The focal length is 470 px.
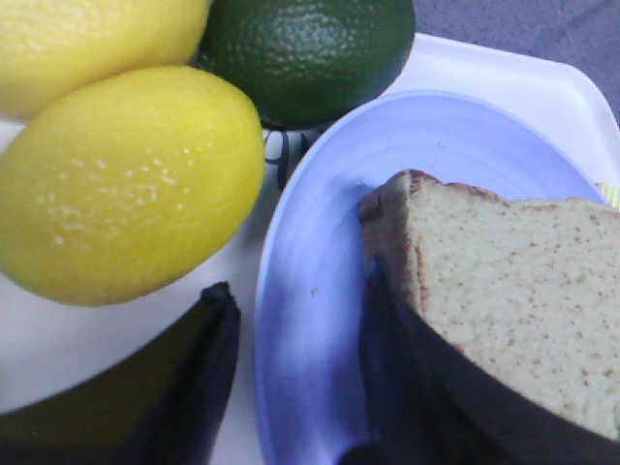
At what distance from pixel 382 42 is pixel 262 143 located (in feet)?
0.215

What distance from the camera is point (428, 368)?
0.084 m

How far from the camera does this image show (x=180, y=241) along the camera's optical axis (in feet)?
0.429

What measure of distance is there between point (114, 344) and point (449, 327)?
107mm

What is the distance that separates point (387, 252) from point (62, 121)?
10.7cm

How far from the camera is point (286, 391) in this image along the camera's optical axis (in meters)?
0.167

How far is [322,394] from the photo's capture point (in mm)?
174

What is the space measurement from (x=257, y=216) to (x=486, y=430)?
0.452 ft

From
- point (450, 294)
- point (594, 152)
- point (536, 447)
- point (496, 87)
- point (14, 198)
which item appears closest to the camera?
point (536, 447)

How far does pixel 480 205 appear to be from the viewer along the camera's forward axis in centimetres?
17.2

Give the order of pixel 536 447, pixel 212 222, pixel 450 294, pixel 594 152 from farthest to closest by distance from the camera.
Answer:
pixel 594 152, pixel 450 294, pixel 212 222, pixel 536 447

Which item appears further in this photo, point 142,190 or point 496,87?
point 496,87

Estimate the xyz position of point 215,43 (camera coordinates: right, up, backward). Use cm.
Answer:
(-3.3, 5.8, -16.6)

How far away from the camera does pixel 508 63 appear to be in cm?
31.2

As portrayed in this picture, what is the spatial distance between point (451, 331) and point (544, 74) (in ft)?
0.817

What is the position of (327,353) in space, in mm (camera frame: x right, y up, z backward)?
(7, -54, -181)

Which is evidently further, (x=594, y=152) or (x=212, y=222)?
(x=594, y=152)

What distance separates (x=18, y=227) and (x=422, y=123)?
0.567 ft

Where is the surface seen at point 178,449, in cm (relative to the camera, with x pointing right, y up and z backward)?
(-2.2, -3.9, -7.8)

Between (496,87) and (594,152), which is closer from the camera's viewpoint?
(496,87)

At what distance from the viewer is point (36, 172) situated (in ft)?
0.375

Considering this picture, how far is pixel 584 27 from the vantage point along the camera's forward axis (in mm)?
410

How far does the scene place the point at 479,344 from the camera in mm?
157
